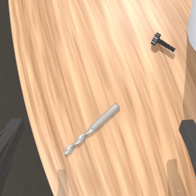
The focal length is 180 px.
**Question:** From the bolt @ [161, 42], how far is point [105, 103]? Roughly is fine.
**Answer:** They're about 7 cm apart.

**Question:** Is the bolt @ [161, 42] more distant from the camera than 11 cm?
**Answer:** yep

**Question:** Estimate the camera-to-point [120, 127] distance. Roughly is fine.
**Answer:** Somewhere near 16 cm.

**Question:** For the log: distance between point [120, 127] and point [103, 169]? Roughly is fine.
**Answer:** About 4 cm, straight-line.

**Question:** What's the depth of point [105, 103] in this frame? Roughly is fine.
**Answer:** 16 cm, roughly.

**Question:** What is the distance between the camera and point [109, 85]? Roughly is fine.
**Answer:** About 16 cm.

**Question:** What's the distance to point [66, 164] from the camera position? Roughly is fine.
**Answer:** I'd estimate 17 cm.

